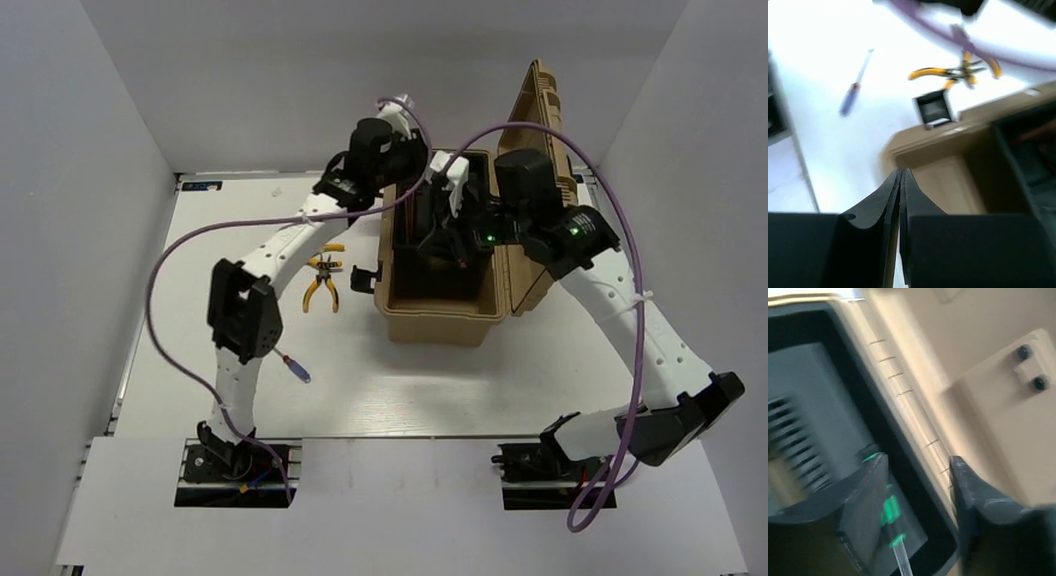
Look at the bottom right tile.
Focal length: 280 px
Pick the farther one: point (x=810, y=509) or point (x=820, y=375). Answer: point (x=820, y=375)
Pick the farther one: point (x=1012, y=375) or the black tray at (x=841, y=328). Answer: the black tray at (x=841, y=328)
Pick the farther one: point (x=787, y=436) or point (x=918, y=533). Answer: point (x=918, y=533)
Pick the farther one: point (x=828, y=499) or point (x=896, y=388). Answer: point (x=896, y=388)
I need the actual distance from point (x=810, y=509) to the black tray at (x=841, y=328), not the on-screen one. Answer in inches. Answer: 9.1 inches
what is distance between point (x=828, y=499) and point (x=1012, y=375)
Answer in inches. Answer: 7.7 inches
